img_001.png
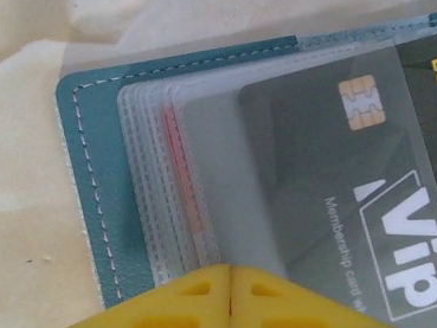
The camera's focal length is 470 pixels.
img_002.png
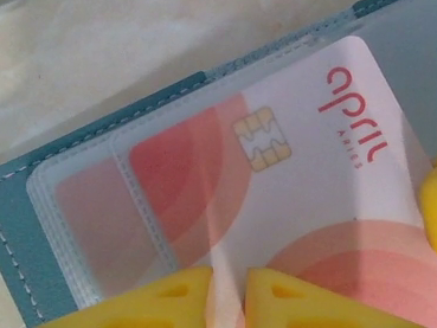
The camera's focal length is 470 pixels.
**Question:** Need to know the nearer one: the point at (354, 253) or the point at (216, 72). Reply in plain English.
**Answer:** The point at (354, 253).

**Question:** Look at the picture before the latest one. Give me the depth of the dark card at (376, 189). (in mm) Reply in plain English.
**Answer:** The dark card at (376, 189) sits about 103 mm away.

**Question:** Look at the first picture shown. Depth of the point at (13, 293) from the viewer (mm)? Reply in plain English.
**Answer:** Its depth is about 96 mm.

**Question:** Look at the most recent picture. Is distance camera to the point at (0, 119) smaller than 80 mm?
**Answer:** no

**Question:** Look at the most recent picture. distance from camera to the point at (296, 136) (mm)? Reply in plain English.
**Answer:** The point at (296, 136) sits about 94 mm away.

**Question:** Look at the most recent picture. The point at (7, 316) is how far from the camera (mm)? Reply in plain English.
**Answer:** The depth is 102 mm.

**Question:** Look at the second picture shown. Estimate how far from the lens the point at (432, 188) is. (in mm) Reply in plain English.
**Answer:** I'd estimate 82 mm.

